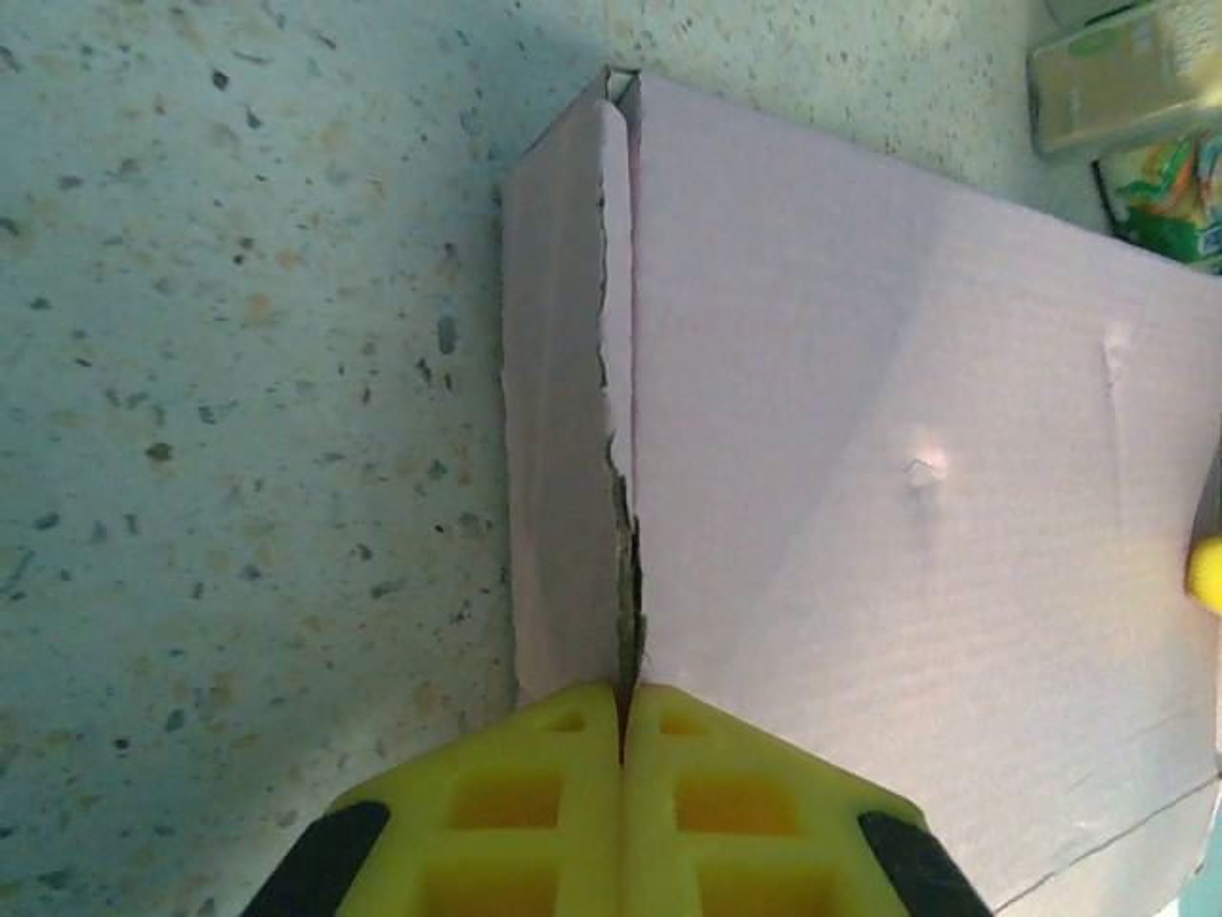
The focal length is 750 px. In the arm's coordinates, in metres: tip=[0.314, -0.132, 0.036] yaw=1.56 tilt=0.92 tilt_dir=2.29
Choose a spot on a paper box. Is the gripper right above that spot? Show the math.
Paper box: at (884, 419)
Spot straight below the gripper: (494, 693)
Error right in the image ≈ 0.045 m
Error up in the image ≈ 0.042 m
Image right, in the arm's axes = (cos(yaw), sin(yaw)) = (cos(1.56), sin(1.56)) = (0.011, 1.000)
Image up, in the arm's axes = (-sin(yaw), cos(yaw)) = (-1.000, 0.011)
Move = error right × image right + error up × image up = 0.045 × (0.011, 1.000) + 0.042 × (-1.000, 0.011) = (-0.042, 0.045) m
Goal = tip + move = (0.314, -0.132) + (-0.042, 0.045) = (0.272, -0.087) m
Length of the move = √((-0.042)² + 0.045²) = 0.062 m
Lined up (within 0.02 m)? 0.062 ≥ 0.02, so no
